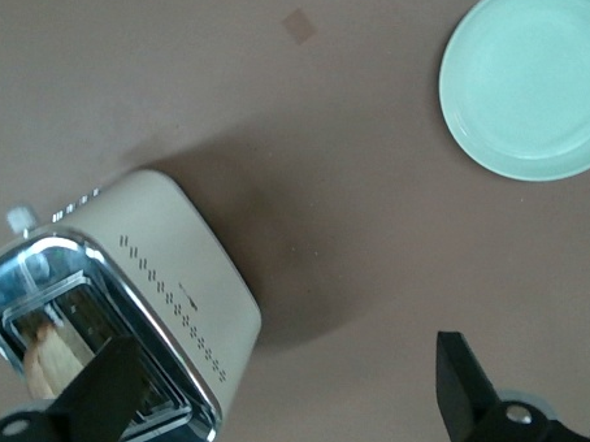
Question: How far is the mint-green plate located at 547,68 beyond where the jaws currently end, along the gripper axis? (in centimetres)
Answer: 34.4

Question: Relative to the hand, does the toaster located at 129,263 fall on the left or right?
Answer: left

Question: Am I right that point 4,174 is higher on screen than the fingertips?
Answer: yes

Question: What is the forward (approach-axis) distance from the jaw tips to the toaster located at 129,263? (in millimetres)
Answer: 265

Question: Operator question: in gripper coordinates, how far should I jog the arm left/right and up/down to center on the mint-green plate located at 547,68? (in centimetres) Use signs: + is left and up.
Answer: -23.2, 11.8

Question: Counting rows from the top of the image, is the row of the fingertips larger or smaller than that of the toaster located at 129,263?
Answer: larger

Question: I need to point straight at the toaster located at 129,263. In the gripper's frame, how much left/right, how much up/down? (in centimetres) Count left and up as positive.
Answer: 15.7, -5.5

